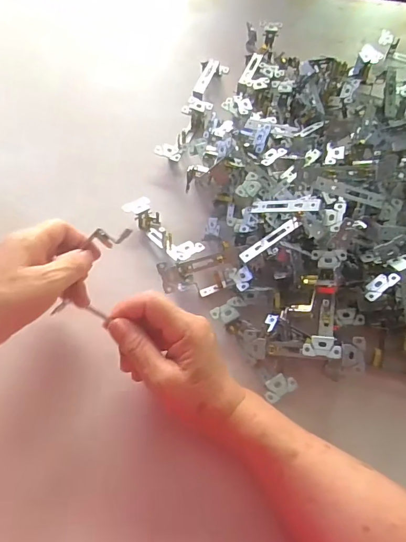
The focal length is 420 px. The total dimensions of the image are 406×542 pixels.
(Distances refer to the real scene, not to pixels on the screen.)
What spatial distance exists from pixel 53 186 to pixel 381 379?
42.9cm

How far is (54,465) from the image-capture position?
14.83 inches

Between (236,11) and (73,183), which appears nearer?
(73,183)

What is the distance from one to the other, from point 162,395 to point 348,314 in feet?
0.687

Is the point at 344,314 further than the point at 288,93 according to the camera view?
No

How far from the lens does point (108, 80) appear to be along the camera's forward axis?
642mm

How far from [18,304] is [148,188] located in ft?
0.790

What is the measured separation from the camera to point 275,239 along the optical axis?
412mm

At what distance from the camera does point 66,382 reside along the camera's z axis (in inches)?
15.81

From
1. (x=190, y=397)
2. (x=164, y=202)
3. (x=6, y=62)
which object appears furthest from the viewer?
(x=6, y=62)

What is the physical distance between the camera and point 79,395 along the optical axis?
0.398 m

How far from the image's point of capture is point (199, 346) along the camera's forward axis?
336 millimetres

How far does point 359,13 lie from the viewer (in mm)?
666

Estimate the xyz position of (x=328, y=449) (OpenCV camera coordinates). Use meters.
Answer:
(0.103, 0.147, 0.342)

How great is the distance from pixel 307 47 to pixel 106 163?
0.371 m

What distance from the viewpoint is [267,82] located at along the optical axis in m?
0.559

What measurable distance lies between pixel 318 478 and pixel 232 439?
0.072 meters

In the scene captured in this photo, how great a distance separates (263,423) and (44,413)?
0.205 m

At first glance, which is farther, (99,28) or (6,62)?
(99,28)

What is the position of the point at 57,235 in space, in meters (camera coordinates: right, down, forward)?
(-0.129, -0.032, 0.371)

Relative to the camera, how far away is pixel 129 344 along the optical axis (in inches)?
13.28

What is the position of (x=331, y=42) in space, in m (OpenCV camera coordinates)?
(0.198, -0.352, 0.641)

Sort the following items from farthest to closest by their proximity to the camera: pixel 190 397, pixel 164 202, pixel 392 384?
pixel 164 202 → pixel 392 384 → pixel 190 397
